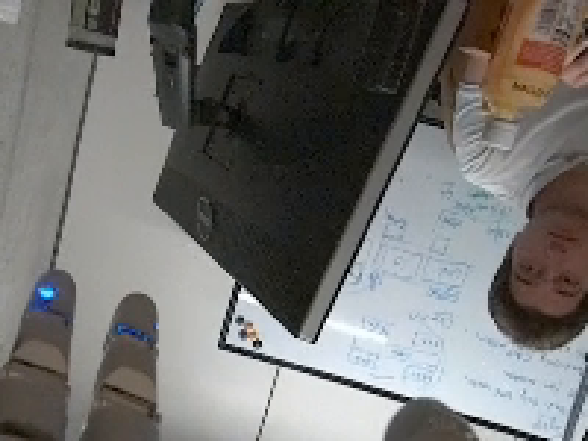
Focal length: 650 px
**Question:** I wonder if pixel (571,169) is further away from the camera than the dark monitor at (304,116).
**Answer:** yes

**Question:** Please tell me the depth of pixel (180,436) as seen from the camera. In feet, please.
**Answer:** Close to 7.5 feet.

**Question:** Determine whether pixel (95,316) is positioned at a distance of less than 3 feet from the camera.
**Answer:** no

**Question:** please estimate depth for pixel (580,116)
In feet, please.
**Answer:** Close to 4.6 feet.

**Question:** Is pixel (198,216) set back farther from the camera than pixel (10,248)?
**Answer:** no

**Question:** What's the range from the camera to pixel (557,48) (feet)?
**Answer:** Close to 2.3 feet.

**Question:** What is the distance between the dark monitor at (304,116) and pixel (571,169), measured point to point (feet)?
**Answer:** Close to 2.6 feet.

